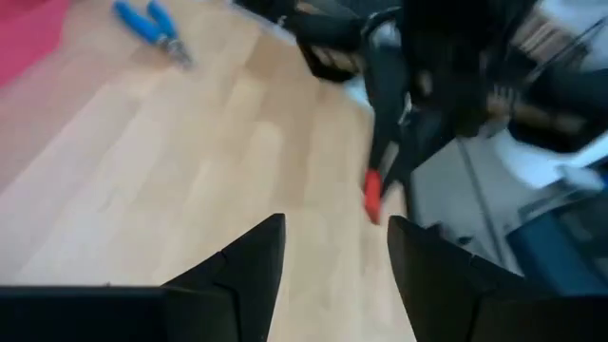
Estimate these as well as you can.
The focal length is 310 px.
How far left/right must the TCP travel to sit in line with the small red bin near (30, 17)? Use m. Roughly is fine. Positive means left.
0.29
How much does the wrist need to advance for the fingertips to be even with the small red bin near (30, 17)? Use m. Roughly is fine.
0.24
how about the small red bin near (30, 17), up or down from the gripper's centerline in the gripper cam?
up
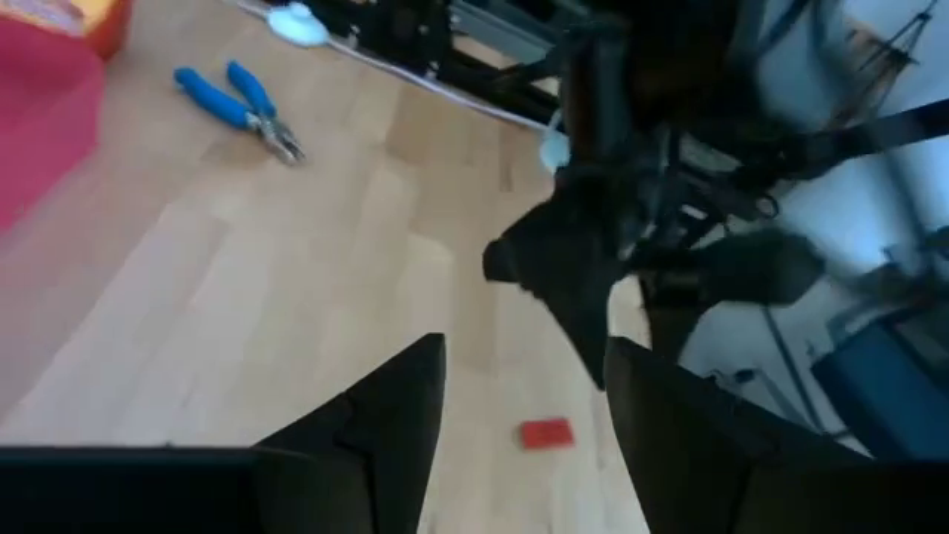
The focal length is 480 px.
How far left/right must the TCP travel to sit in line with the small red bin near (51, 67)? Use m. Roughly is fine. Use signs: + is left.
0.33
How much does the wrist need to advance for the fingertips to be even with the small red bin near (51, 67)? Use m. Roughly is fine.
0.28
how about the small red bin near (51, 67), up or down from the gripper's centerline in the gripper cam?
up
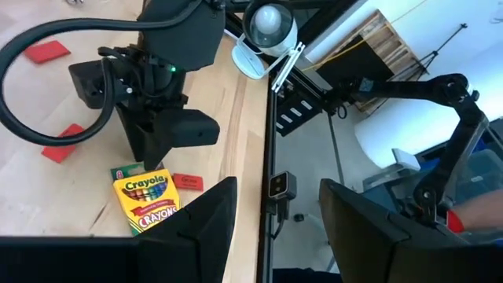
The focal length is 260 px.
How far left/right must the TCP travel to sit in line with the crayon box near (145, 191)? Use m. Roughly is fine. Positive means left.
0.15
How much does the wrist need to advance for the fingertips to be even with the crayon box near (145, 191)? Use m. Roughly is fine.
0.19
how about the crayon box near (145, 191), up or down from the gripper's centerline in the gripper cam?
down
